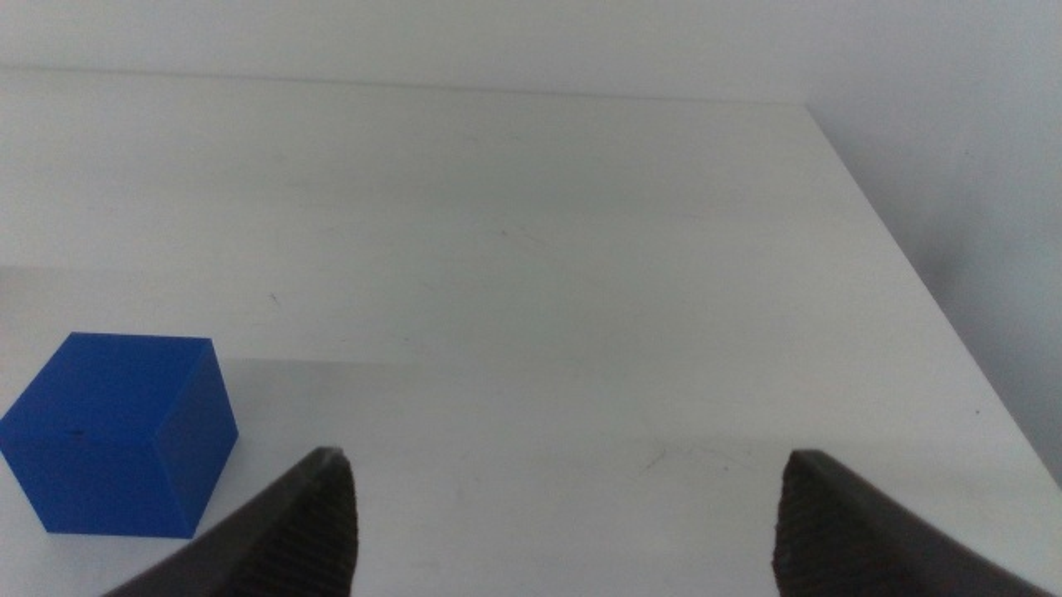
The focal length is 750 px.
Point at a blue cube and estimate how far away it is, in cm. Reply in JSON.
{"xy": [121, 433], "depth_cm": 23.9}
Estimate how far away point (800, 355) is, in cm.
36.2
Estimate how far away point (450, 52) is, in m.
0.600
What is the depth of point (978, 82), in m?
0.599
